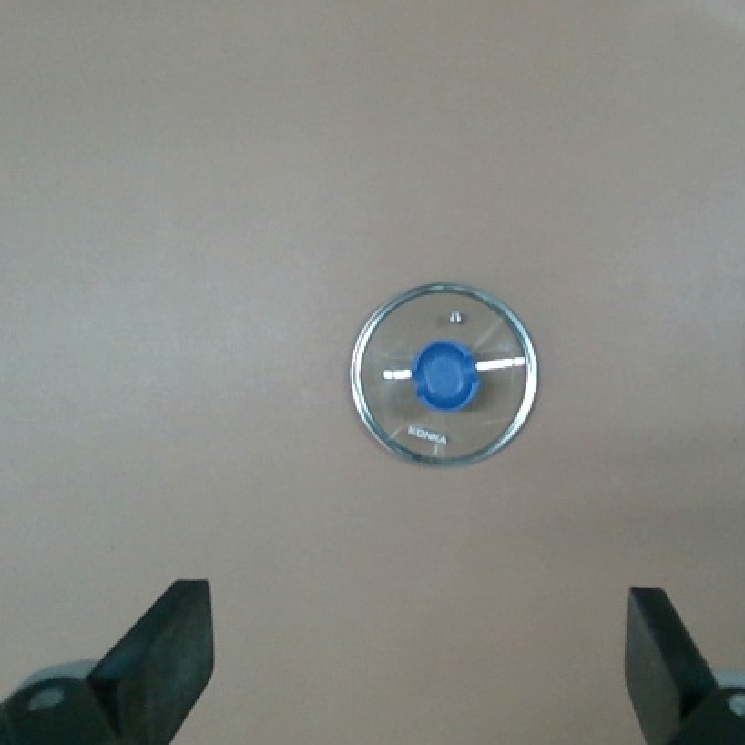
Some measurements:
Give the straight-line distance between the blue knob and the tool tip.
A: 825 millimeters
B: 448 millimeters
C: 243 millimeters
D: 132 millimeters

B: 448 millimeters

